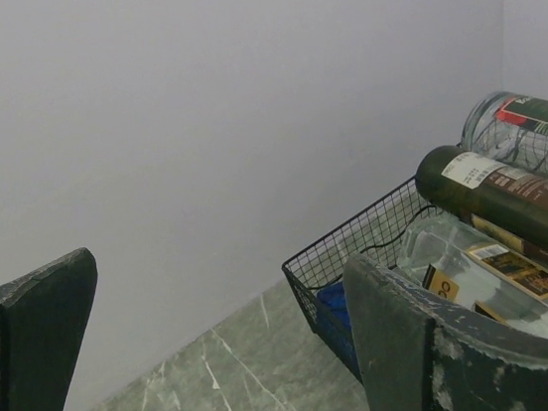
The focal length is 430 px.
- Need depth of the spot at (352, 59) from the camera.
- About 58.1 cm from the camera.
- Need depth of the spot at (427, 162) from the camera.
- About 52.2 cm from the camera.
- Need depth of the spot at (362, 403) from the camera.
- About 50.6 cm from the camera.
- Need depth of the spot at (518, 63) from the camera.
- About 70.6 cm from the camera.
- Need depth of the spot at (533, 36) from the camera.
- About 66.1 cm from the camera.
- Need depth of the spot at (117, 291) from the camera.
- About 55.3 cm from the camera.
